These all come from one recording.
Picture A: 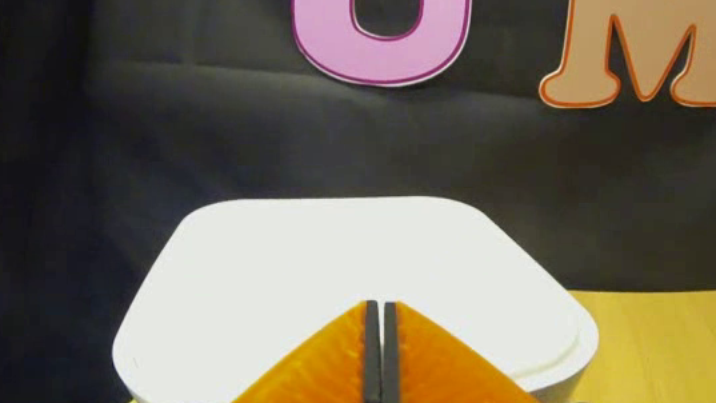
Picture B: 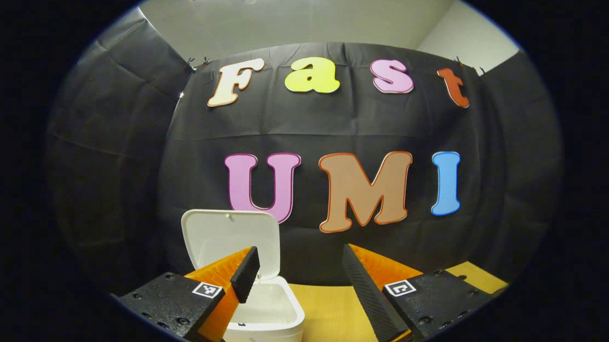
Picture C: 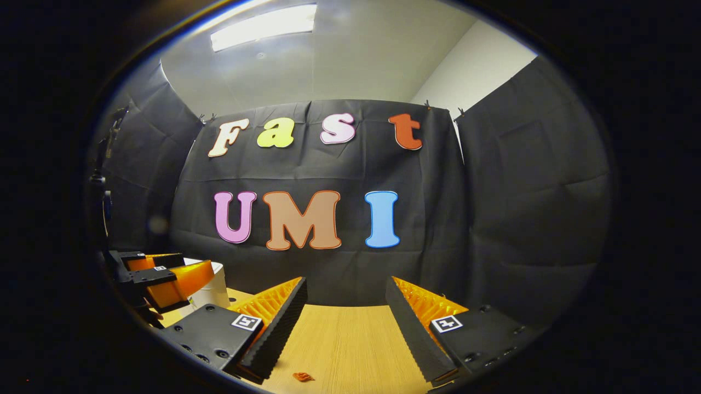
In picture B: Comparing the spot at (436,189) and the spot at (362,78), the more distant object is the spot at (362,78).
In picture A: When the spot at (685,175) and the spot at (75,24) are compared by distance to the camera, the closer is the spot at (685,175).
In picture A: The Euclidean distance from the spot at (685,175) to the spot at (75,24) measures 107.5 cm.
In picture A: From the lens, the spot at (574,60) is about 44.9 cm away.
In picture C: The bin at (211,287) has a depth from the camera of 34.0 cm.
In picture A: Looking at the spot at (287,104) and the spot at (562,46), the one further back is the spot at (287,104).
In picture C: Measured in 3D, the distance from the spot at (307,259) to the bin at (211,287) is 46.4 cm.
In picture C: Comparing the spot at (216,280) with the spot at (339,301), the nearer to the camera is the spot at (216,280).
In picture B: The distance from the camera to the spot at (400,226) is 52.5 cm.
